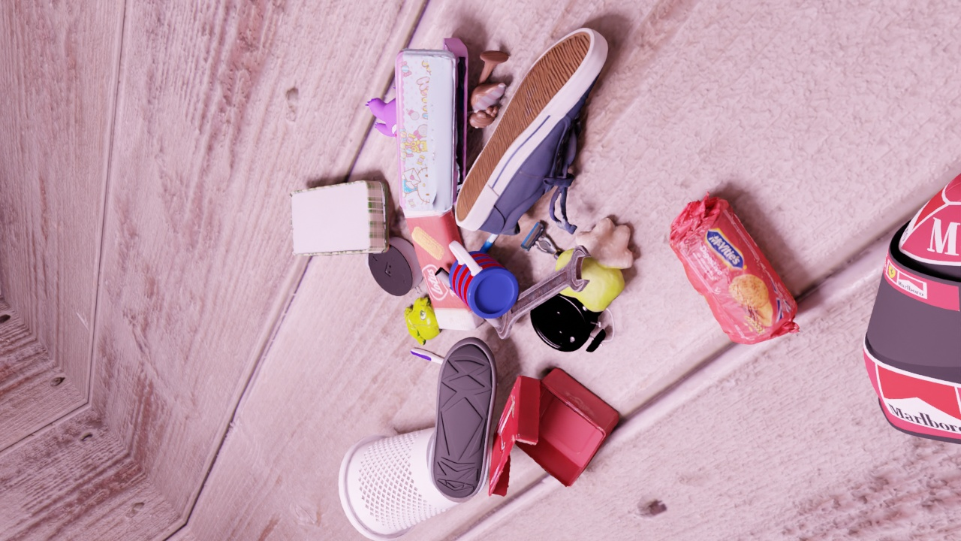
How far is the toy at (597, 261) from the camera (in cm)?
86.7
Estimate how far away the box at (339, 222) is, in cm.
112.1
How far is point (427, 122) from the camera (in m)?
0.85
